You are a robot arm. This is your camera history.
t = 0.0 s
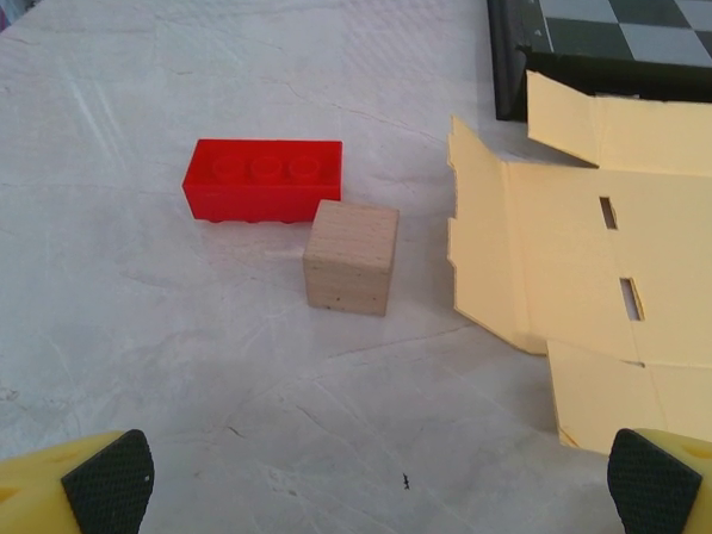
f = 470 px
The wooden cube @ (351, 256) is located 0.080 metres from the end effector's fingertips.
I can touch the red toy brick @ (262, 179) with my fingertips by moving 0.046 metres to the left, 0.026 metres up and 0.120 metres forward.
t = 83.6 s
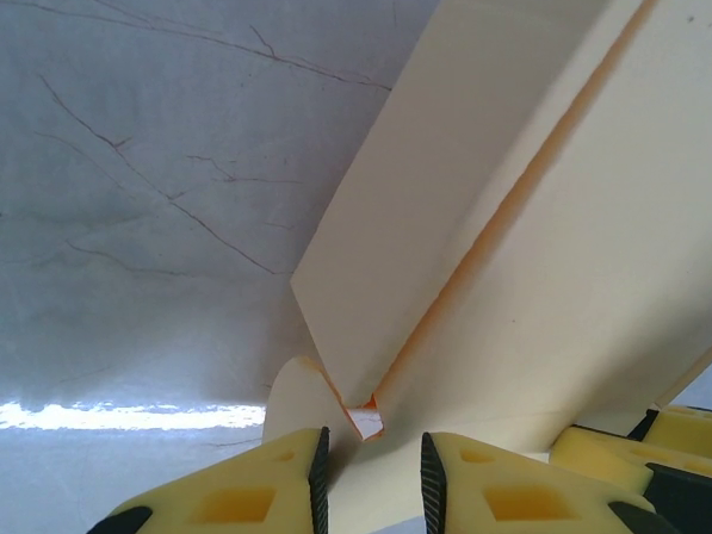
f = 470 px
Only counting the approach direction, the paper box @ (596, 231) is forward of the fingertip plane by 0.017 metres.
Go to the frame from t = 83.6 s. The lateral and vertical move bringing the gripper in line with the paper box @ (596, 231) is 0.042 metres to the right and 0.041 metres up.
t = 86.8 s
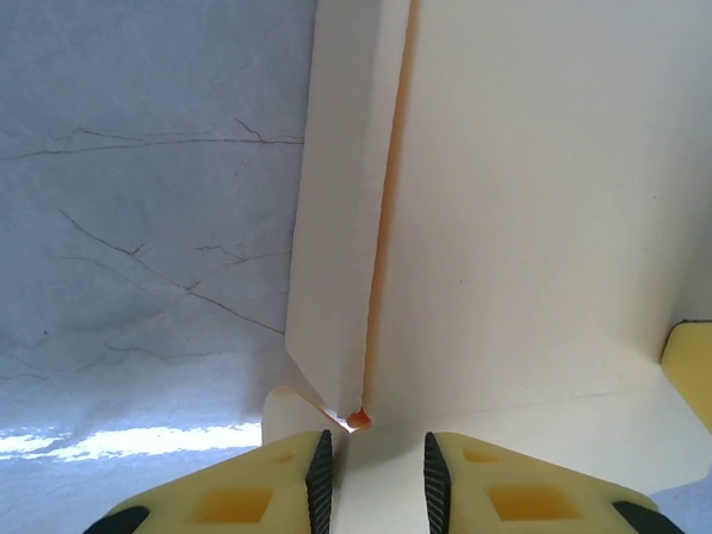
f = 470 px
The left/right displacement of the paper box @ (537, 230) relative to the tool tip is 0.035 metres to the right.
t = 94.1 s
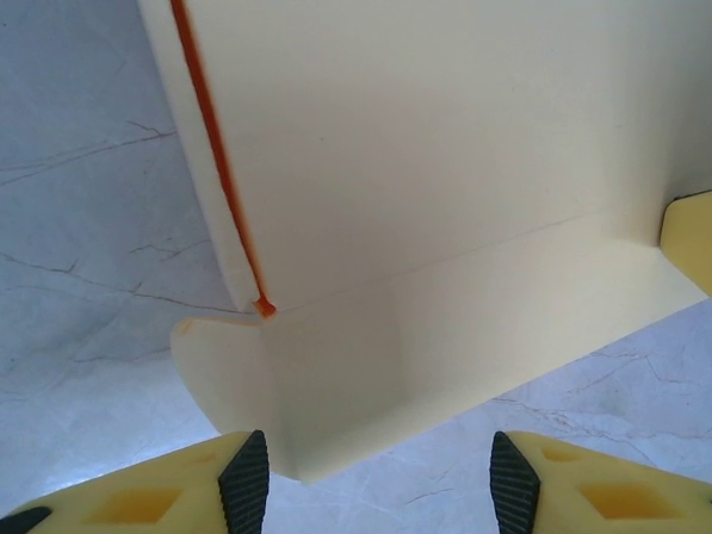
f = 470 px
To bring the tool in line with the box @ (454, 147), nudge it right.
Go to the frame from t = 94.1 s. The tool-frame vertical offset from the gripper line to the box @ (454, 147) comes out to 0.054 metres up.
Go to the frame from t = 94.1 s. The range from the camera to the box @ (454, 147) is 0.101 metres.
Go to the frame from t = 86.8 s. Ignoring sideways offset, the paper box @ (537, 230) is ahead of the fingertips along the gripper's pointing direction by 0.030 metres.
